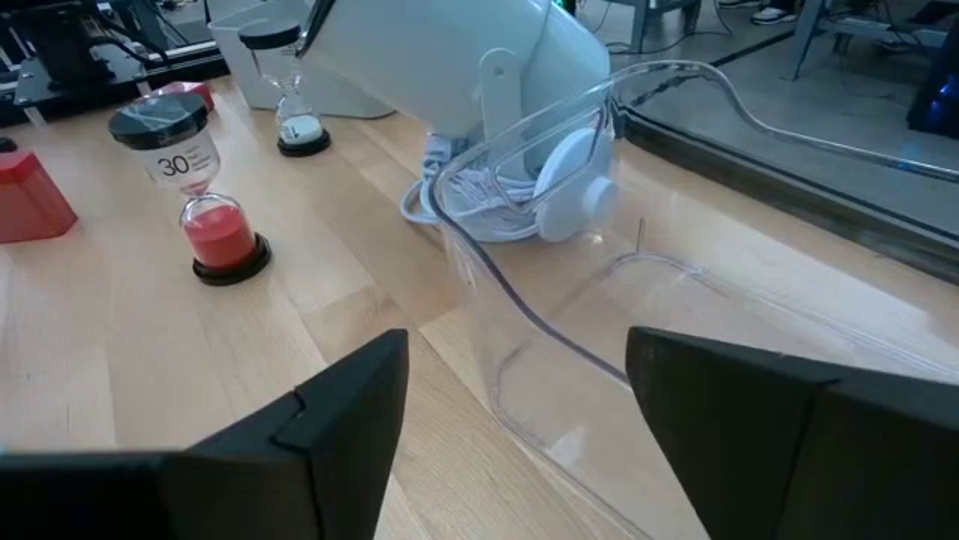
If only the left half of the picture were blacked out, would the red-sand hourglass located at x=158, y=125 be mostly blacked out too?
yes
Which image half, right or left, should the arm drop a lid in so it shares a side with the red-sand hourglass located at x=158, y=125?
left
